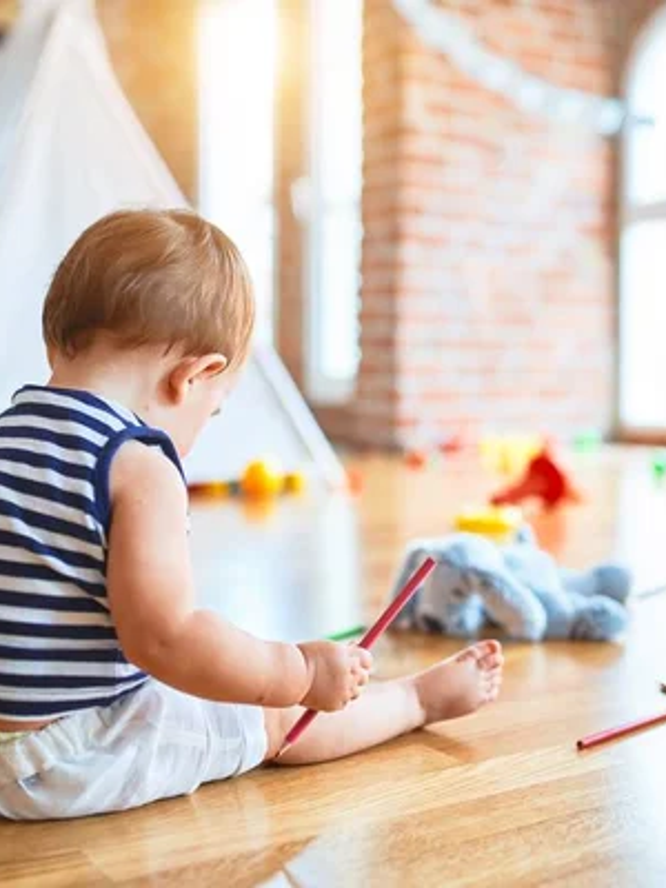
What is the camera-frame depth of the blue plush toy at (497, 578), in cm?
138.2
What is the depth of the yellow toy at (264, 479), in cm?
273.6
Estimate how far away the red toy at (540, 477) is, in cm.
259.4
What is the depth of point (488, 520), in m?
2.17
